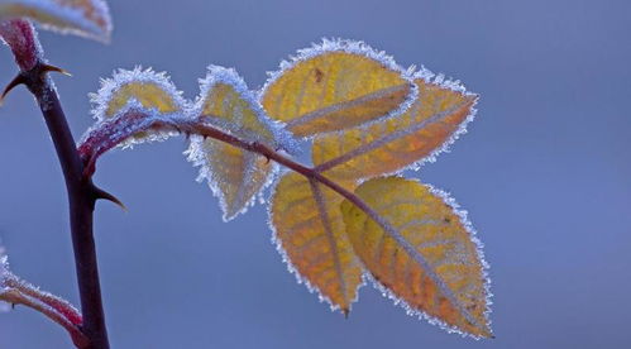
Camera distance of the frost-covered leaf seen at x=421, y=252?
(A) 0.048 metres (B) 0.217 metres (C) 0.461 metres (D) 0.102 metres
(B)
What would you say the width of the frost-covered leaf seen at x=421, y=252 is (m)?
0.017 metres
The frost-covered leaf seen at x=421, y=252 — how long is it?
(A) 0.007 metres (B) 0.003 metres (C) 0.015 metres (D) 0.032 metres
(D)
